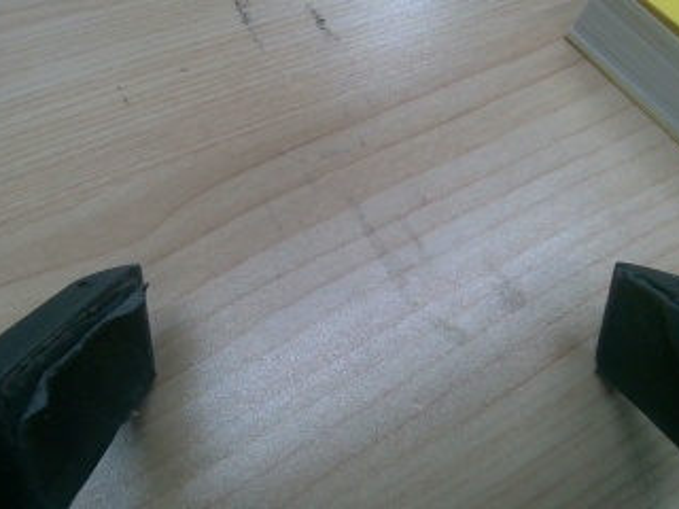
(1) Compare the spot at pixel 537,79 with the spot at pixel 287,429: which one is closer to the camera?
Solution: Going with the spot at pixel 287,429.
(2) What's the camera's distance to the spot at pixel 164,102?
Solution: Estimated at 12.8 cm.
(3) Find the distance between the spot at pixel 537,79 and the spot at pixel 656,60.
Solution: Somewhere around 2.8 cm.
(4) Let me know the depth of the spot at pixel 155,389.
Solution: The depth is 9.5 cm.
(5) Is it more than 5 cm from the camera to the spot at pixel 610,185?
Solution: Yep
